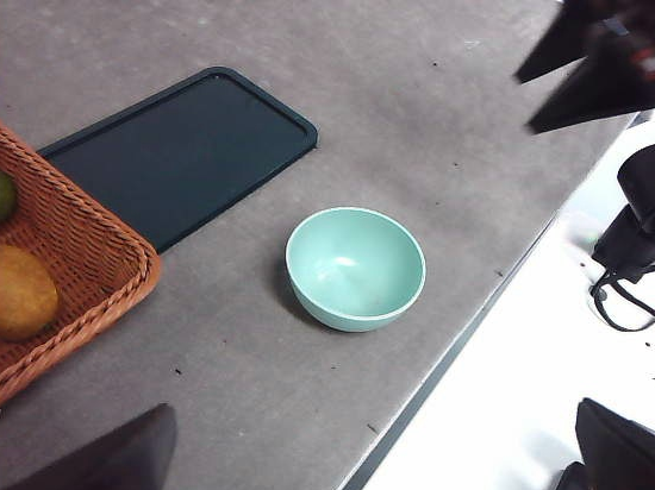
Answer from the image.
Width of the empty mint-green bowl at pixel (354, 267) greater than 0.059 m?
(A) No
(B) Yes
(B) Yes
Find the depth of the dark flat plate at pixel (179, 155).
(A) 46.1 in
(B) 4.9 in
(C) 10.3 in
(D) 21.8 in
(D) 21.8 in
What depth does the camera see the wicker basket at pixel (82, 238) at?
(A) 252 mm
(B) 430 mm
(B) 430 mm
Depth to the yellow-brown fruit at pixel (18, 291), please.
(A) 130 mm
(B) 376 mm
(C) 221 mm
(B) 376 mm
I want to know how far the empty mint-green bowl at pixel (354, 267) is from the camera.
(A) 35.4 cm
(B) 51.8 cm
(B) 51.8 cm
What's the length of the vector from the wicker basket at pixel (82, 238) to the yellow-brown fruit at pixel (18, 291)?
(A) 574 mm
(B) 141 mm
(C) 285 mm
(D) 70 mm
(D) 70 mm
